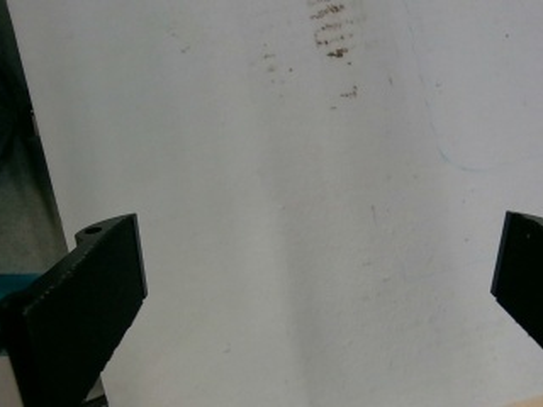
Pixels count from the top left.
Point (175,53) has a depth from the camera of 0.29m.
Point (131,94) has a depth from the camera of 0.28m.
Point (394,172) has a depth from the camera of 0.29m.
Point (123,19) has a depth from the camera of 0.28m.
Point (262,223) has a depth from the camera of 0.29m.
Point (380,63) has a depth from the camera of 0.29m.
